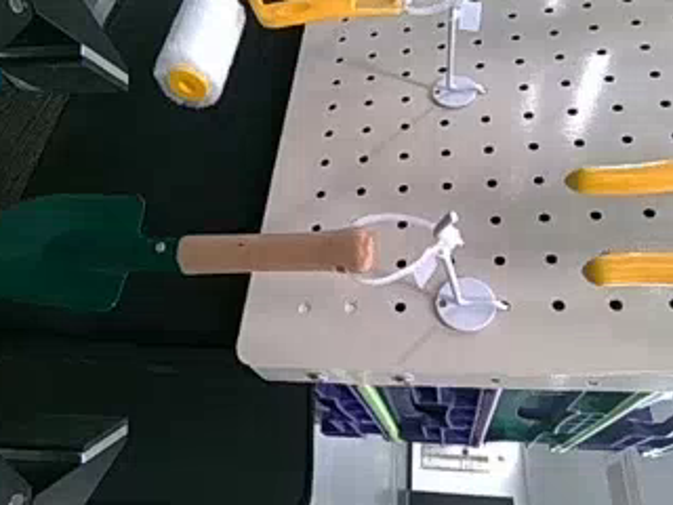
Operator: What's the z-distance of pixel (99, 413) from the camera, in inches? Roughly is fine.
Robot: 12 inches.
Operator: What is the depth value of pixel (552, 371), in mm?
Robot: 229 millimeters.
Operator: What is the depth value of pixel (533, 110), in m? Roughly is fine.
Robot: 0.32 meters.
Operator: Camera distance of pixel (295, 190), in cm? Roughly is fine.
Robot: 33 centimeters.
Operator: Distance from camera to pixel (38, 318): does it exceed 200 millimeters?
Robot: Yep.
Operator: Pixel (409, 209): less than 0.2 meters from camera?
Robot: Nope.
